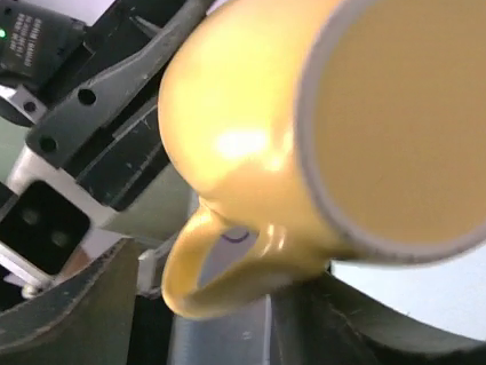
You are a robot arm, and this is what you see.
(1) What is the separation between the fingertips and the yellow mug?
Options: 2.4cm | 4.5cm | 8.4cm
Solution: 8.4cm
